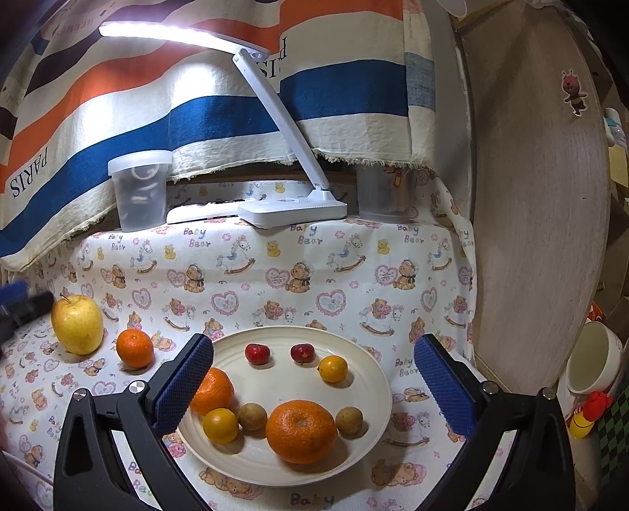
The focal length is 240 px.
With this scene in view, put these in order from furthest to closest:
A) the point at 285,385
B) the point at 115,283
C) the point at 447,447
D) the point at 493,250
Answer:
the point at 115,283, the point at 493,250, the point at 285,385, the point at 447,447

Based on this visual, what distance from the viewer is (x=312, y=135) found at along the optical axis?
262 mm

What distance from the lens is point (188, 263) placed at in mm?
270

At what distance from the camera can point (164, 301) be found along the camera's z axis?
0.28m

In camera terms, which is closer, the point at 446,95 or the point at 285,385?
the point at 285,385

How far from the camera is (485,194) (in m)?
0.25

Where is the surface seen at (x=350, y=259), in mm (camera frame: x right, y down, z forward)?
(43, -7, 289)

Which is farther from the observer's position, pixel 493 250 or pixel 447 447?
pixel 493 250

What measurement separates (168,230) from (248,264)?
0.12m

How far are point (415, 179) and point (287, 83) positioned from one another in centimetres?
20.5

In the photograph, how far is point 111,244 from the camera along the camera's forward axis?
0.820ft

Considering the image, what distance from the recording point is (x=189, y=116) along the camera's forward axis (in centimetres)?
24.7

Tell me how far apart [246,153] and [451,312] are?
0.38 m

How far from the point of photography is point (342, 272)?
292mm

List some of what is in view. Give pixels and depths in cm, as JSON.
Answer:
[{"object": "plate", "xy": [377, 417], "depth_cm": 16.6}, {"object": "big orange", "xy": [302, 431], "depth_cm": 13.1}]

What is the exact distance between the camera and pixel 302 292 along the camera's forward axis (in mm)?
292

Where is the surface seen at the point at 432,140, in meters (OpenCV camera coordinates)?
(0.113, -0.119, 0.189)

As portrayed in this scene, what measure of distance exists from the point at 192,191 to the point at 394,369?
1.344 feet
